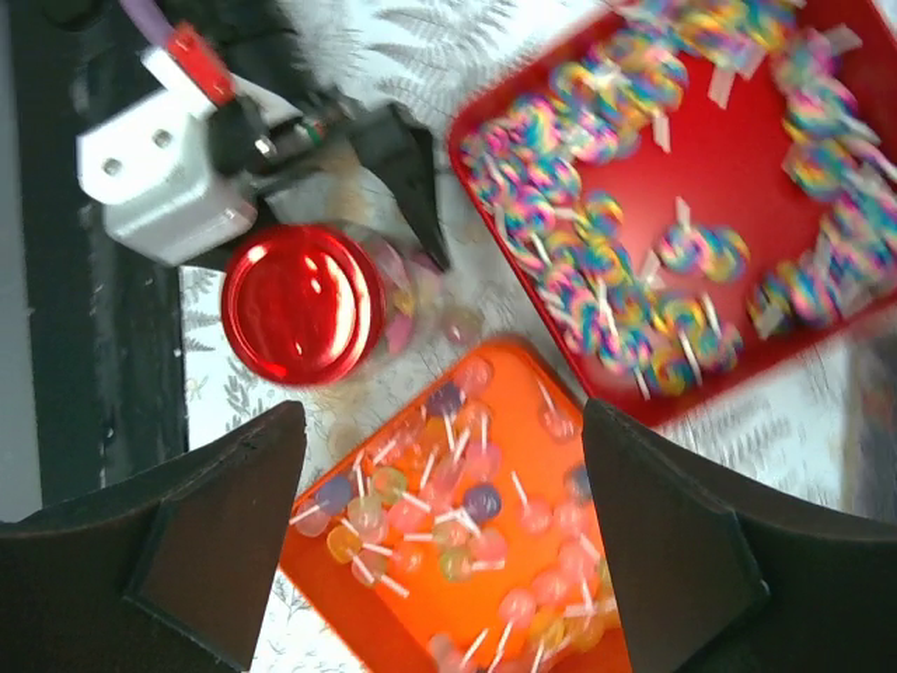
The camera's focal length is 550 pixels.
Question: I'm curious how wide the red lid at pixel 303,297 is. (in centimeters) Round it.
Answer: 6 cm

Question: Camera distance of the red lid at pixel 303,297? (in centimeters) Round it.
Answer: 20 cm

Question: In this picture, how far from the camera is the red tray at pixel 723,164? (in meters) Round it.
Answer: 0.29 m

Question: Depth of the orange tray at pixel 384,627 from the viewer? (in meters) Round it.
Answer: 0.34 m

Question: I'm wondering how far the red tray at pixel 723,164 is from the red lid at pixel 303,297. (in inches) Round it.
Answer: 9 in

